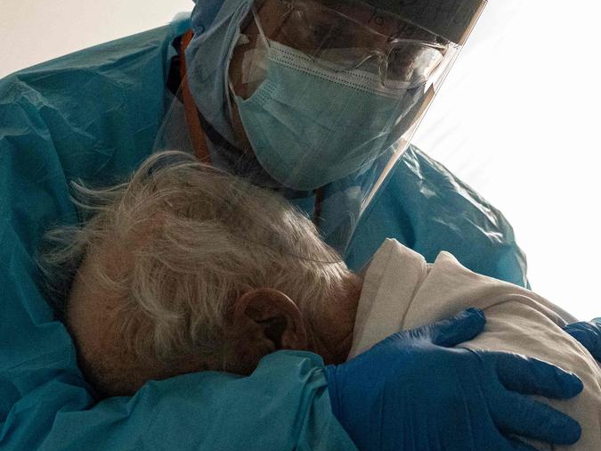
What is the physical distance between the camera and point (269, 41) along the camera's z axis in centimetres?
112

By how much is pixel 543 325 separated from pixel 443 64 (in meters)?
0.44

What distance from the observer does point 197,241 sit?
0.92 meters

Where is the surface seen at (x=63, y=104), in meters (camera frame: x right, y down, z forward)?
(-0.31, -0.16, 1.13)

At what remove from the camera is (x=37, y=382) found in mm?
943

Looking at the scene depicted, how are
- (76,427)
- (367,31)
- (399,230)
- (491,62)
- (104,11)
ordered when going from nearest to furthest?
(76,427), (367,31), (399,230), (104,11), (491,62)

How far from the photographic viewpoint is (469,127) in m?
2.64

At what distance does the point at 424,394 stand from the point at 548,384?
0.12 metres

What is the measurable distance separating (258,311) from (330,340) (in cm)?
9

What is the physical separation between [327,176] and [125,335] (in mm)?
390

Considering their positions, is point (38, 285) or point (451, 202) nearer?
point (38, 285)

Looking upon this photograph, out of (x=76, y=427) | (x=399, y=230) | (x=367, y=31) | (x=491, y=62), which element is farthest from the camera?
(x=491, y=62)

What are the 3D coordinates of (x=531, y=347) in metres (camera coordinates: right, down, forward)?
(0.24, 0.13, 0.91)

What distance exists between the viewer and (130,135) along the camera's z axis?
3.89 feet

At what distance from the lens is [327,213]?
1211mm

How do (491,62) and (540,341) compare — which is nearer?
(540,341)

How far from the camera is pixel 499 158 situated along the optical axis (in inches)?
107

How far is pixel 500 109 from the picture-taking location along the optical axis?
8.97 feet

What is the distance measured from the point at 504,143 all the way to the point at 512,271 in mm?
1416

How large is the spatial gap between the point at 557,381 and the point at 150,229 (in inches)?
17.4

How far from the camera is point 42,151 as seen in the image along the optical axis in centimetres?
107

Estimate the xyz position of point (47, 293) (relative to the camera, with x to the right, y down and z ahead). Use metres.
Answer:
(-0.30, 0.08, 1.04)

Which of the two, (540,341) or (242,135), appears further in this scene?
(242,135)
